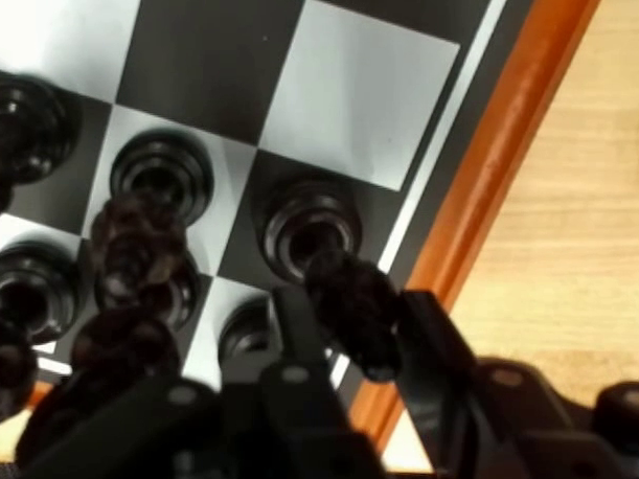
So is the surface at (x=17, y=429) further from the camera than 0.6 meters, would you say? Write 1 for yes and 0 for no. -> 0
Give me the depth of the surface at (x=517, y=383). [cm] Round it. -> It's about 13 centimeters away.
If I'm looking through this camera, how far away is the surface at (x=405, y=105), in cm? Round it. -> About 20 centimeters from the camera.
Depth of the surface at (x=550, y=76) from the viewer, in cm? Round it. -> The surface at (x=550, y=76) sits about 21 centimeters away.
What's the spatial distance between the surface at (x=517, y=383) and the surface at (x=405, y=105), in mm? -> My estimate is 93 millimeters.
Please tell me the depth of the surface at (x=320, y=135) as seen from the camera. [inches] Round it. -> 8 inches from the camera.
